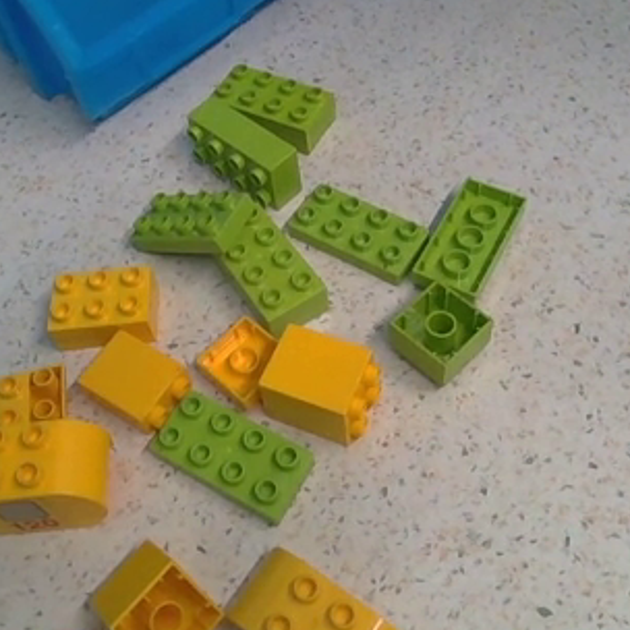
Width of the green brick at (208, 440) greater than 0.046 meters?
no
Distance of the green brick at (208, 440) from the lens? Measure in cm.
roughly 33.9 centimeters
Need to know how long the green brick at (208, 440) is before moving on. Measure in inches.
roughly 2.5 inches
